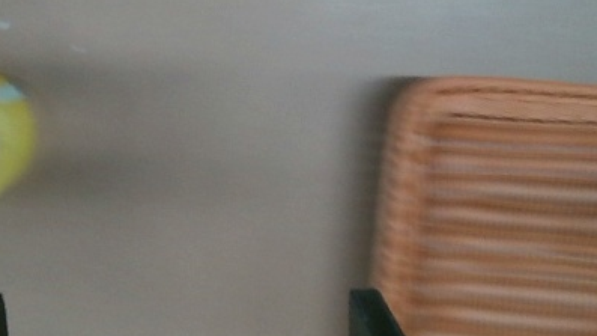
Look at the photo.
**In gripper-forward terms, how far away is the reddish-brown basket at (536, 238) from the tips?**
About 28.7 centimetres.

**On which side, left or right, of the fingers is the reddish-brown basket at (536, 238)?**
Right.

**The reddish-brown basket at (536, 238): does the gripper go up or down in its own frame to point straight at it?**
Down.

